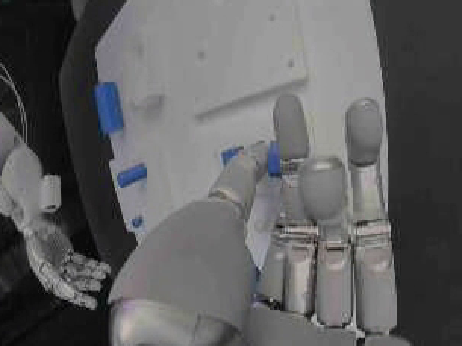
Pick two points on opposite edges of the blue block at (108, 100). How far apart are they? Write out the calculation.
True span ~ 6.1 cm
Opposite edges: (105, 82), (113, 131)
Apparent span = sqrt((113 - 105)**2 + (131 - 82)**2) = 50 px
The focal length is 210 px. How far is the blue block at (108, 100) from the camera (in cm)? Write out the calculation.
Distance = focal length * true span / apparent span = 210 * 6.1 / 50 = 25.6 cm
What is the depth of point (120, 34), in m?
0.235
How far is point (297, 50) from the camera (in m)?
0.131
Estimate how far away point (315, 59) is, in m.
0.133
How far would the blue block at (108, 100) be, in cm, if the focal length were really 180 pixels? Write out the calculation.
Distance = focal length * true span / apparent span = 180 * 6.1 / 50 = 22.0 cm
